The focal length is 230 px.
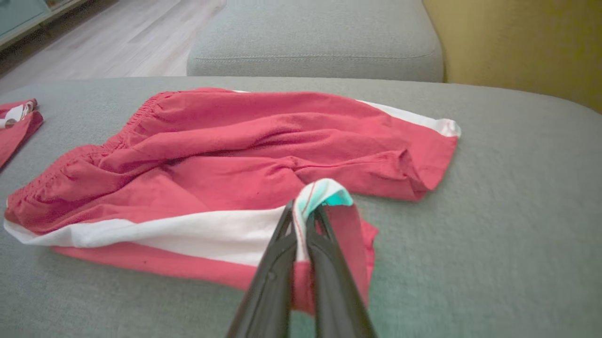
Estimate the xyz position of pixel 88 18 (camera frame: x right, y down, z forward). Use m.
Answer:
(-1.813, -1.446, 1.854)

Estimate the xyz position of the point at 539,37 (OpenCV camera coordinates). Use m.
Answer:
(0.350, -0.222, 0.318)

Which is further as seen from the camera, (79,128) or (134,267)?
(79,128)

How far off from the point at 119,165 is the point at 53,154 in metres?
0.167

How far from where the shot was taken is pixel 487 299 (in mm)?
151

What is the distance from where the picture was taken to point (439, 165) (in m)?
0.203

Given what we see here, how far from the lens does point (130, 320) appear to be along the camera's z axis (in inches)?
6.27

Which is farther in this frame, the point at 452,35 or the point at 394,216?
the point at 452,35

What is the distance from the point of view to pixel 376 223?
0.184 m

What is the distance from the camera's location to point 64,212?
18.5 cm

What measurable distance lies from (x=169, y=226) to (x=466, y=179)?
9.50 inches

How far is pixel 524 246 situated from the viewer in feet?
0.552

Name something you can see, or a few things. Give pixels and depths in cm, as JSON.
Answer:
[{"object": "shorts", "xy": [244, 141], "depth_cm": 21.1}]

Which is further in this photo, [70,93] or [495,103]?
[70,93]

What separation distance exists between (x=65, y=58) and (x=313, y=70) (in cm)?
191.2

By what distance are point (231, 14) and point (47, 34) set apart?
2419mm

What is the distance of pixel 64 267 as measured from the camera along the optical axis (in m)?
0.184

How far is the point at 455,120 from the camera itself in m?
0.255
